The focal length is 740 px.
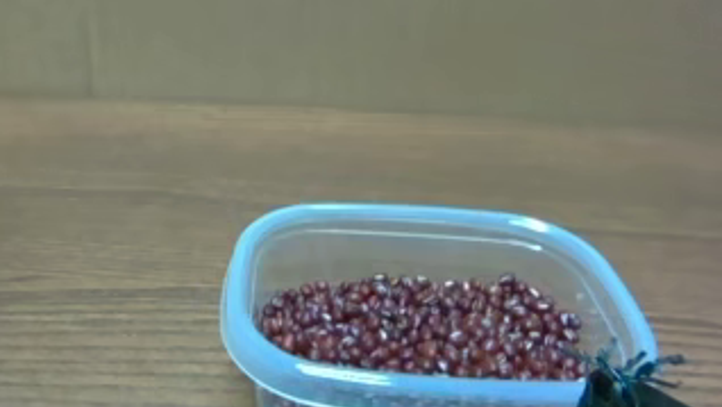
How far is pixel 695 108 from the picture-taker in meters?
0.65

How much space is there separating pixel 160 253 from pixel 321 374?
0.20 meters

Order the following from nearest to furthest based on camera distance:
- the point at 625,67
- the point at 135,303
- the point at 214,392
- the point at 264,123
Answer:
1. the point at 214,392
2. the point at 135,303
3. the point at 264,123
4. the point at 625,67

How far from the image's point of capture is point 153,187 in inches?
19.30

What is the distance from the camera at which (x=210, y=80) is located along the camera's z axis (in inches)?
24.13

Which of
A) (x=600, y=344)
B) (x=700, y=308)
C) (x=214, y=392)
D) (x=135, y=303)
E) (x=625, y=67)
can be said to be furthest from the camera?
(x=625, y=67)

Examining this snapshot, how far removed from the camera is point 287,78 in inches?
24.26

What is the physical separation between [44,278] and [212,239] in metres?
0.10

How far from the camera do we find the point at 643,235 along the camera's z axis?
50.0 cm

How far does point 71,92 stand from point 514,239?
0.42 meters

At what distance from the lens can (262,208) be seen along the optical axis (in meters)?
0.48

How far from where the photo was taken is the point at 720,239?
19.82 inches

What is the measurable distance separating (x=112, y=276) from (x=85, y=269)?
0.056ft

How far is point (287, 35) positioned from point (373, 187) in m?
0.16

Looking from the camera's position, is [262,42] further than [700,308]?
Yes

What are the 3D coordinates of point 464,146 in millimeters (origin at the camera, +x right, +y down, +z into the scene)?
(76, -45, 588)

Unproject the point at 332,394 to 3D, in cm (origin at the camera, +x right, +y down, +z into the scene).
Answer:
(-1.1, 6.4, 25.8)

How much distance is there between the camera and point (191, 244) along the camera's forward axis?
0.44 meters

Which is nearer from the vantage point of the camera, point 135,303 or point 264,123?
point 135,303

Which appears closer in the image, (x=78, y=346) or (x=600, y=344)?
(x=600, y=344)

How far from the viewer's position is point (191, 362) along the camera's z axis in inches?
14.01

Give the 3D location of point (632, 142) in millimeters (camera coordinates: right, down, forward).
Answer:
(205, -50, 617)

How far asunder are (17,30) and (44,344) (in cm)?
34.1
